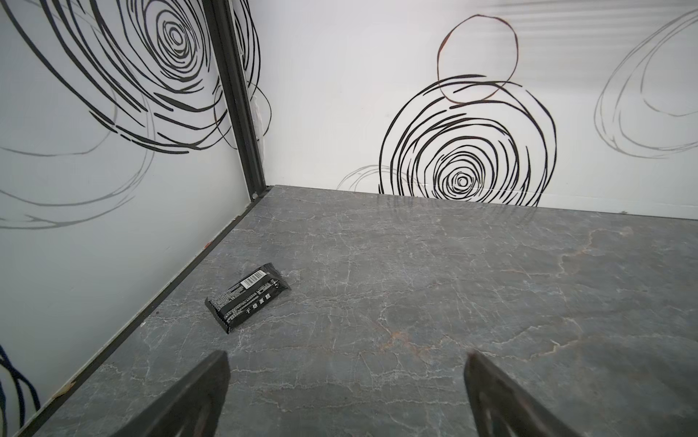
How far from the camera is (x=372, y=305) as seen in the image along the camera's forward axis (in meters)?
0.269

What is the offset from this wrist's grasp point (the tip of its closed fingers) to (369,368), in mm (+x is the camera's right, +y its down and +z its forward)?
(21, 69, 121)

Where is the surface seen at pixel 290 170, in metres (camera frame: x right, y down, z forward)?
(-0.126, -0.109, 0.547)

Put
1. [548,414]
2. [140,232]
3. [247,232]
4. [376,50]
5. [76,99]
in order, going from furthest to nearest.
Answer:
[376,50] > [247,232] > [140,232] > [76,99] > [548,414]

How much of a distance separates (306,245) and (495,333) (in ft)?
0.802

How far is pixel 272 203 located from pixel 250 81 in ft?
0.766

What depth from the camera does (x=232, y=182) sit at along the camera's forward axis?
48.8 cm

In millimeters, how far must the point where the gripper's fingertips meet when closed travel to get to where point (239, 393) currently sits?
160

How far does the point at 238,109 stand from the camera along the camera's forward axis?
0.469m

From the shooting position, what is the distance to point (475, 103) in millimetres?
423

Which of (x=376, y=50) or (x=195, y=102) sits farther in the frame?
(x=376, y=50)

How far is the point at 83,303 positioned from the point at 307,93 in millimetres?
430

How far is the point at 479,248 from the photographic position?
0.344 meters

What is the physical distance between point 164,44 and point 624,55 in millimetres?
652

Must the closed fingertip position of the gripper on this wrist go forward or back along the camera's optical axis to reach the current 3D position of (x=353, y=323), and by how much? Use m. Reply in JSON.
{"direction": "forward", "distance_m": 0.158}

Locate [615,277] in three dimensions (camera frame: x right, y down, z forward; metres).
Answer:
(0.327, 0.062, 0.296)

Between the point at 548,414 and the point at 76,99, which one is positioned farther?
the point at 76,99

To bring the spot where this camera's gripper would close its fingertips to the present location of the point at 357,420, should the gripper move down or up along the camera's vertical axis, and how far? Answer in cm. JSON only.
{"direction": "down", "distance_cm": 8.9}

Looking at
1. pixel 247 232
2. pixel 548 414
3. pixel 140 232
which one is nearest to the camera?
pixel 548 414

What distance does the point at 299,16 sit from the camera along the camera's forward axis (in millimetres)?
417

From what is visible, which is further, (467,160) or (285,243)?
(467,160)

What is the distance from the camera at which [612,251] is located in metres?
0.336

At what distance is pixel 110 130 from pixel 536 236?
1.873 ft

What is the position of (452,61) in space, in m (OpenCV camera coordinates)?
(0.174, -0.248, 0.403)

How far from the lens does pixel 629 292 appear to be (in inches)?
10.92

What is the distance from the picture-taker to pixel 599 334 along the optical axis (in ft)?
0.775

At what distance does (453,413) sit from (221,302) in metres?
0.234
